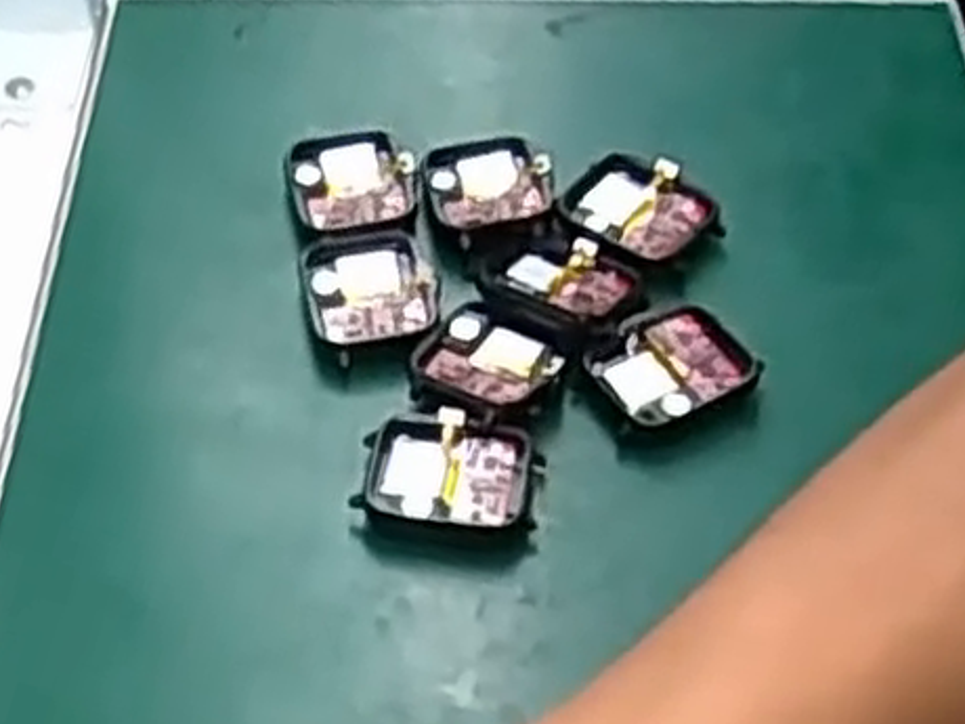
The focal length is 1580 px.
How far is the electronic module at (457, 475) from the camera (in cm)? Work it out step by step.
Edge pixels: (362, 475), (540, 475)
Real span ≈ 4.8 cm
Apparent span = 540 - 362 = 178 px
Distance = focal length * real span / apparent span = 1580 * 4.8 / 178 = 42.6 cm
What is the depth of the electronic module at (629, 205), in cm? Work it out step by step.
Edge pixels: (590, 167), (689, 257)
Real span ≈ 4.2 cm
Apparent span = sqrt((689 - 590)^2 + (257 - 167)^2) = 134 px
Distance = focal length * real span / apparent span = 1580 * 4.2 / 134 = 49.5 cm
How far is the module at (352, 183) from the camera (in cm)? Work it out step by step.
Edge pixels: (287, 183), (417, 183)
Real span ≈ 4.1 cm
Apparent span = 417 - 287 = 130 px
Distance = focal length * real span / apparent span = 1580 * 4.1 / 130 = 49.8 cm
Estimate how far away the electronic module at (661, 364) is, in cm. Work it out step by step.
Edge pixels: (607, 414), (738, 339)
Real span ≈ 4.3 cm
Apparent span = sqrt((738 - 607)^2 + (414 - 339)^2) = 151 px
Distance = focal length * real span / apparent span = 1580 * 4.3 / 151 = 45.0 cm
